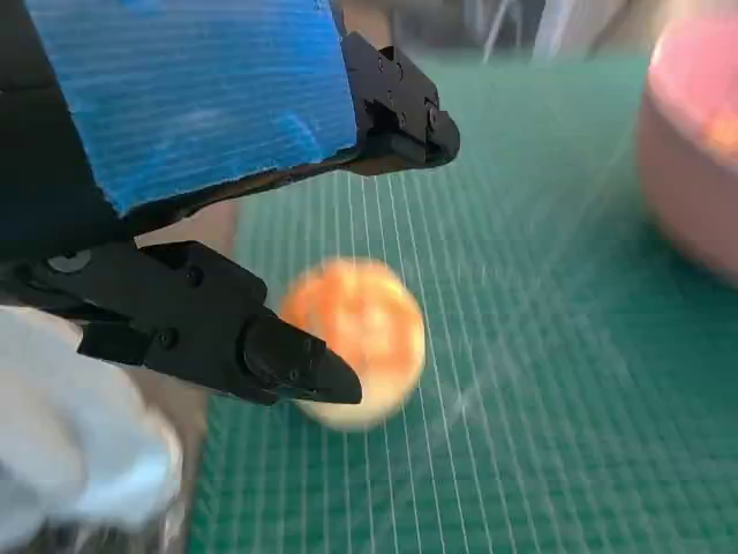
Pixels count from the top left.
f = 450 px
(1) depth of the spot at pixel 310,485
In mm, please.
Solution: It's about 195 mm away.
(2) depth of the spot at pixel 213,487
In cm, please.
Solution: Maybe 19.5 cm.
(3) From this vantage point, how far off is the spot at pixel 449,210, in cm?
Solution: 30.2 cm.
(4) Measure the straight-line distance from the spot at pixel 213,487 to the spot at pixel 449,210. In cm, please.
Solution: 21.1 cm or so.
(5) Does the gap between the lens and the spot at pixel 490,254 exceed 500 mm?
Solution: no
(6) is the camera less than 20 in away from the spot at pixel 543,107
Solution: yes
